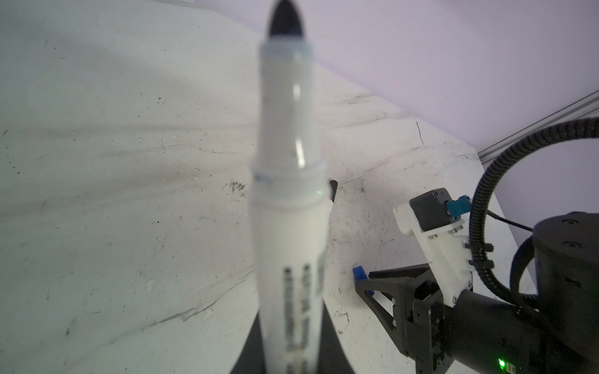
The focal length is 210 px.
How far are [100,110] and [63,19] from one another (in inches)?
5.05

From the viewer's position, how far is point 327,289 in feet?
0.843

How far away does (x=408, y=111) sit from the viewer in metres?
0.550

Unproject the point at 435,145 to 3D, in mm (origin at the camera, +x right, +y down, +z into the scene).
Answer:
(368, -93, 546)

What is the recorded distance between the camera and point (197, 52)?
1.044 feet

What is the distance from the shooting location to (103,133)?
0.715 feet

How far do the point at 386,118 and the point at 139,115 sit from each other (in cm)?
46.4

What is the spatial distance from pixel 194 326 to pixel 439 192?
0.815 feet

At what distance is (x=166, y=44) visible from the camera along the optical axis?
0.298m

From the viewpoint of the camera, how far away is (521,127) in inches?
23.14

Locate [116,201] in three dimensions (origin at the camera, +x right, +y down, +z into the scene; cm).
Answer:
(-16.8, 1.6, 20.0)

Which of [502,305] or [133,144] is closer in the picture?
[502,305]

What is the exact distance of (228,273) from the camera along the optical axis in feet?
0.709

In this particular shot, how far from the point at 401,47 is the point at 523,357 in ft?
1.522

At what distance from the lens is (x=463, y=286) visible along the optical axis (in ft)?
0.608

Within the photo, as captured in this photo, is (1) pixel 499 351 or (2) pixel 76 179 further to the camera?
(2) pixel 76 179

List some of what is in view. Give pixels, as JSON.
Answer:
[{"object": "uncapped pen", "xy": [289, 227]}]

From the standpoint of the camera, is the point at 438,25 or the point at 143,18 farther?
the point at 438,25
